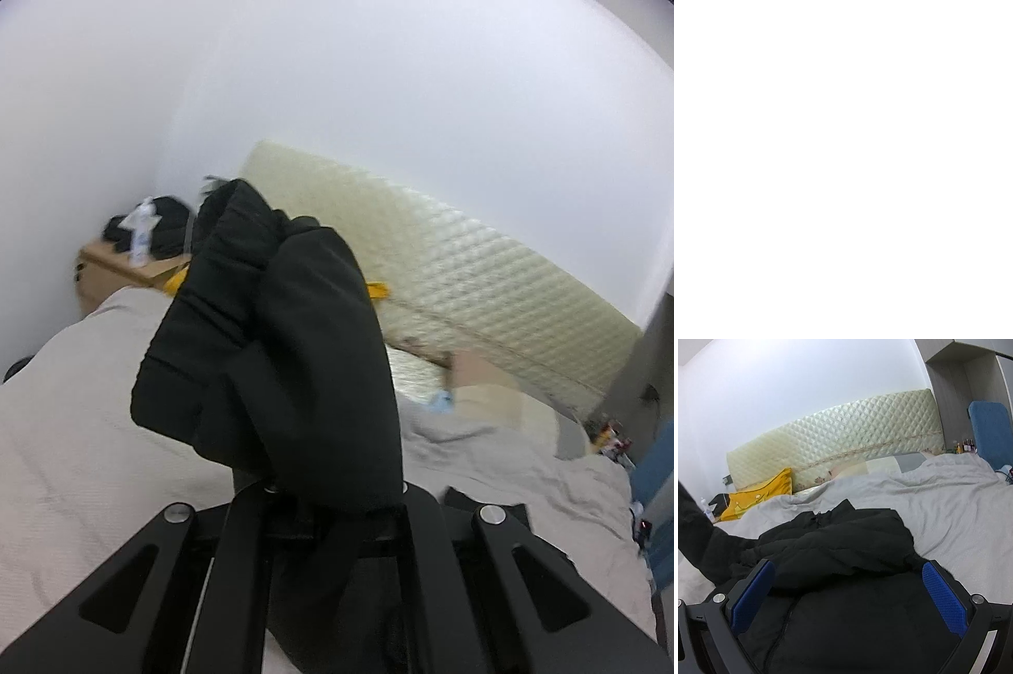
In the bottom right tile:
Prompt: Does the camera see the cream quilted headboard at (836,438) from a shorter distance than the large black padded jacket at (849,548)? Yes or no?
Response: No.

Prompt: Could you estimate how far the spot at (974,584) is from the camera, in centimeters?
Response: Approximately 22.7 centimeters.

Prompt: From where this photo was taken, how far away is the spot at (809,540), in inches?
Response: Approximately 14.3 inches.

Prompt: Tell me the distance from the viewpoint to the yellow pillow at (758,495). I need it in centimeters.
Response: Approximately 115.7 centimeters.

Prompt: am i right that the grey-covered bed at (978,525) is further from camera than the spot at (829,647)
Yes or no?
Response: Yes.

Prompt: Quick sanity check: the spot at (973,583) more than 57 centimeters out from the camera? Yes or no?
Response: No.

